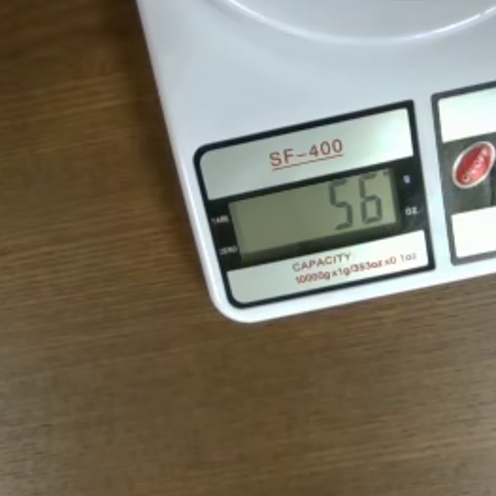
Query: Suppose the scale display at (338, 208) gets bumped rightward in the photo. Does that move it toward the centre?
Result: no
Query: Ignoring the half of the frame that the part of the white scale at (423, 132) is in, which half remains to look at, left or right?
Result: left
